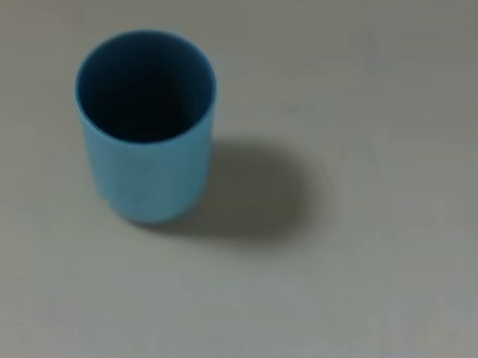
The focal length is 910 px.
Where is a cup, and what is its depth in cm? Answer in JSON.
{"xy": [147, 87], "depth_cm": 50.8}
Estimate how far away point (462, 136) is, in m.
0.57
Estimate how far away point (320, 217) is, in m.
0.54
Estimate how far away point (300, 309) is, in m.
0.51
